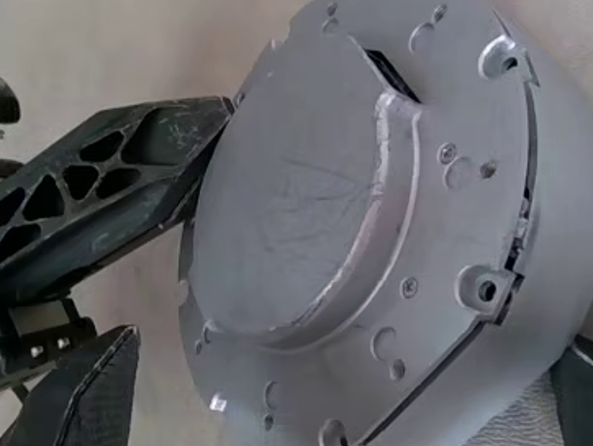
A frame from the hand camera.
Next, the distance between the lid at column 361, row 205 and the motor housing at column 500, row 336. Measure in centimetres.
About 2.5 centimetres
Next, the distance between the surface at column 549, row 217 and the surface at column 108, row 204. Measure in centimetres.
About 7.8 centimetres
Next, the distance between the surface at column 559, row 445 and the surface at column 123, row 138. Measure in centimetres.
About 9.4 centimetres
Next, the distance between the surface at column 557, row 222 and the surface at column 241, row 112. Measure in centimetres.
About 6.2 centimetres
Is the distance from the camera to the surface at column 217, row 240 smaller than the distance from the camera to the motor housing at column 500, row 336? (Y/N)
N
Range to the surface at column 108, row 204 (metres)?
About 0.123 metres
